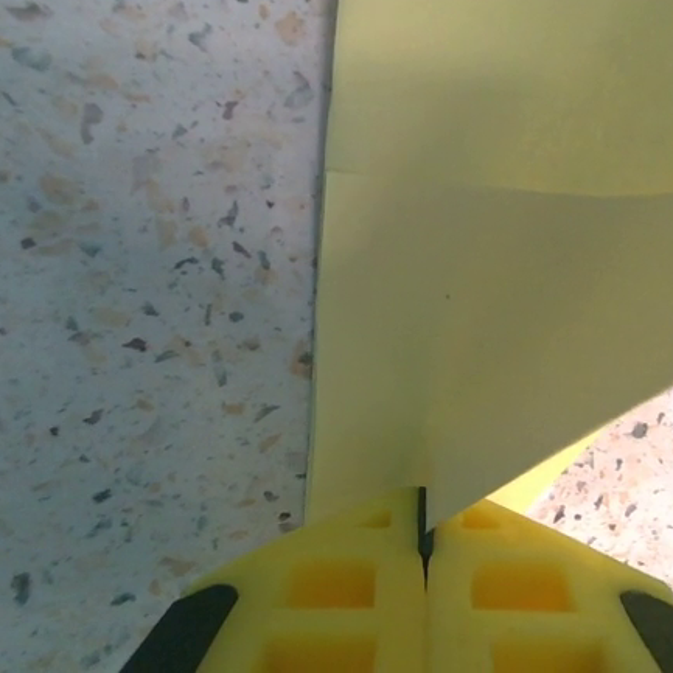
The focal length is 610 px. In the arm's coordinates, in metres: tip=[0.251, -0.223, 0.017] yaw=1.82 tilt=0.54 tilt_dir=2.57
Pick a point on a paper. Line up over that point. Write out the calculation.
Paper: at (614, 145)
Going straight down, the gripper lands at: (408, 499)
Error right in the picture ~ 0.039 m
Error up in the picture ~ 0.059 m
Picture right, in the arm's axes = (cos(yaw), sin(yaw)) = (cos(1.82), sin(1.82)) = (-0.247, 0.969)
Picture up, in the arm's axes = (-sin(yaw), cos(yaw)) = (-0.969, -0.247)
Move = error right * picture right + error up * picture up = 0.039 * (-0.247, 0.969) + 0.059 * (-0.969, -0.247) = (-0.067, 0.023) m
Target = tip + move = (0.251, -0.223) + (-0.067, 0.023) = (0.184, -0.200) m
Length of the move = sqrt((-0.067)**2 + 0.023**2) = 0.071 m
Already lined up (within 0.02 m)? 0.071 >= 0.02, so no
